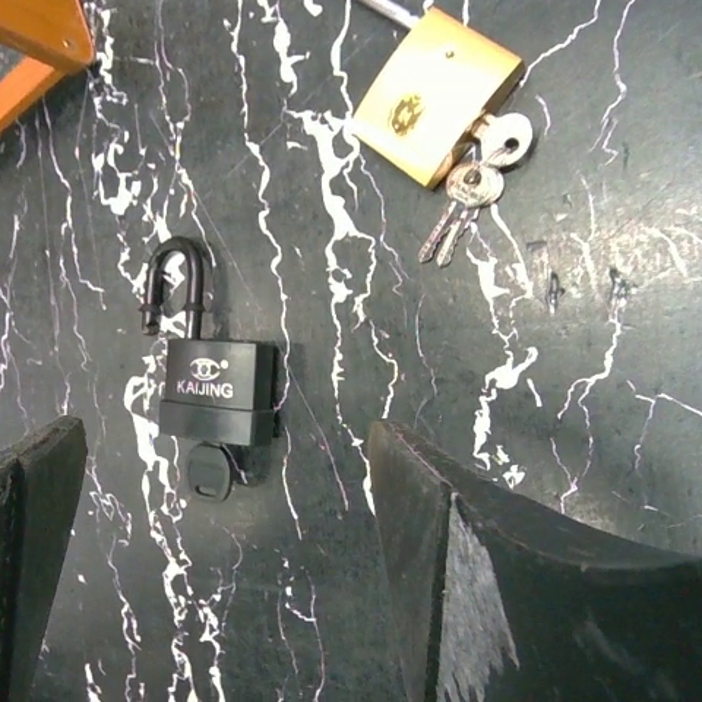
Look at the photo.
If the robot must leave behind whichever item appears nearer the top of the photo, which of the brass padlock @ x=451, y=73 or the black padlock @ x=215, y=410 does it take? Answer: the black padlock
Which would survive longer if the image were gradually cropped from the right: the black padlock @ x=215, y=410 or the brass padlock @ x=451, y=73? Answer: the black padlock
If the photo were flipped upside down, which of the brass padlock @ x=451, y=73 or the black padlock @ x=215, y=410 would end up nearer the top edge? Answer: the black padlock
